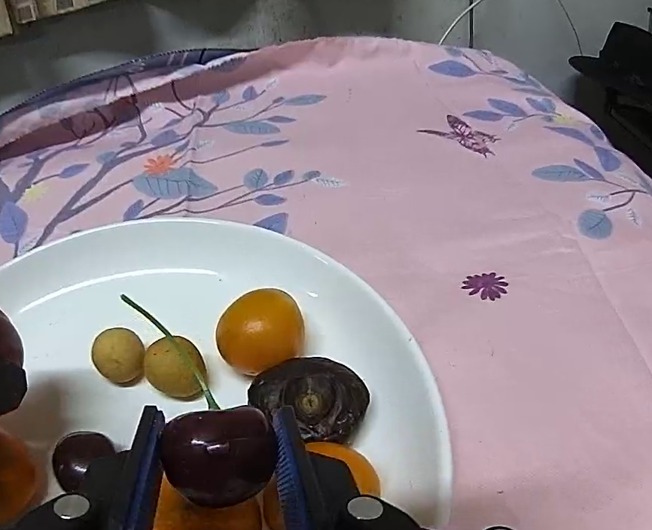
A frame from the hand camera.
The estimated distance from the cherry @ 217,458 to the point at 98,1 is 879 millimeters.
In this image, the depth of the cherry @ 217,458 is roughly 103 millimeters.
Relative to the point at 144,516, the point at 611,202 is further back by 227 millimeters.
The distance from the camera to the point at 115,278 is 231 millimeters.
